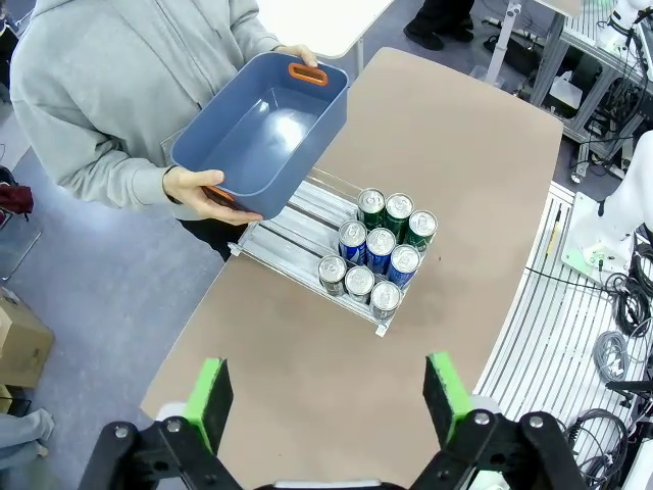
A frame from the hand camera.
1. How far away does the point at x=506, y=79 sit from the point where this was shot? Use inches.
82.4 in.
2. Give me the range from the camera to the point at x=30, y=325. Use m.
1.520 m.
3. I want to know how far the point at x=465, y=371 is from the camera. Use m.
0.678 m.
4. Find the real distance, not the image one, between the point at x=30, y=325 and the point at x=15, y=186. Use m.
0.944 m.
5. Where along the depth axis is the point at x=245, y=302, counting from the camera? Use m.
0.766 m.
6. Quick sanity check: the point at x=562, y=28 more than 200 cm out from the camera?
No.
